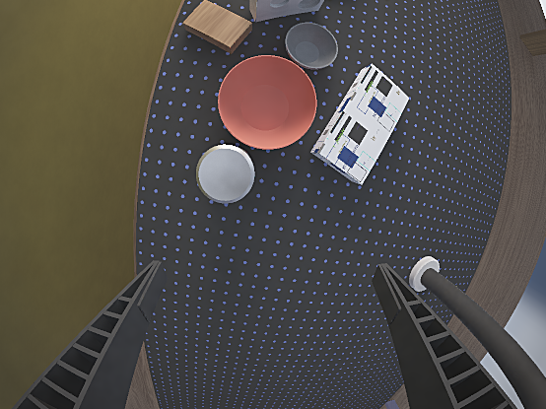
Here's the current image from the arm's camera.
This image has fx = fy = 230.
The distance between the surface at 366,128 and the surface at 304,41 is 183 mm.
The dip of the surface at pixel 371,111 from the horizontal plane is 0 deg.
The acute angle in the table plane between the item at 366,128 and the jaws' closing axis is 59 deg.
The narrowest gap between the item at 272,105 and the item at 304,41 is 16 mm.
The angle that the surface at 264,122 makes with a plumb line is 90 deg.
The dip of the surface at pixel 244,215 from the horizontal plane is 0 deg.
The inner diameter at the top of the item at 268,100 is 134 mm.
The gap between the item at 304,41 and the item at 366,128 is 54 mm.
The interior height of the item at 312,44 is 32 mm.
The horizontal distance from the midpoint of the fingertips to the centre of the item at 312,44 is 248 mm.
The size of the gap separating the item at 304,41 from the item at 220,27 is 59 mm.
